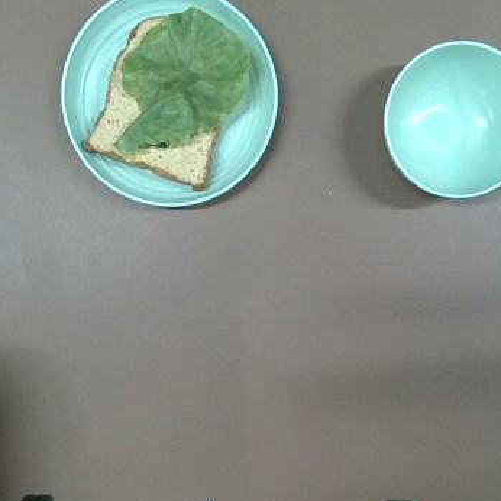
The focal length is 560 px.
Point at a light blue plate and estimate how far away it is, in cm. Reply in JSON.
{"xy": [246, 132], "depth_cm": 53.3}
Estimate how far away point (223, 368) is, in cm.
56.5
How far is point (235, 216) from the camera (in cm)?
55.0
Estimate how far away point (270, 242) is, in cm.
55.3
